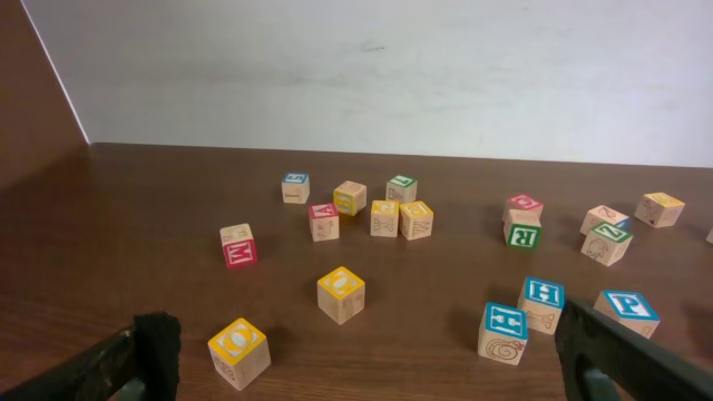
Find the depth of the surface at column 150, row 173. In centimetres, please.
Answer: Roughly 56 cm.
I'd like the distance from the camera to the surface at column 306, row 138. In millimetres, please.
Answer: Roughly 635 mm.
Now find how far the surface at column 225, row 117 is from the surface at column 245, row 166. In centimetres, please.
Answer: Roughly 11 cm.
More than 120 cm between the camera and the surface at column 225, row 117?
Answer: No.
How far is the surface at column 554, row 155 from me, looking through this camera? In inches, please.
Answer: Roughly 24 in.
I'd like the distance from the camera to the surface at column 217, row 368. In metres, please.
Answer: Roughly 0.26 m.
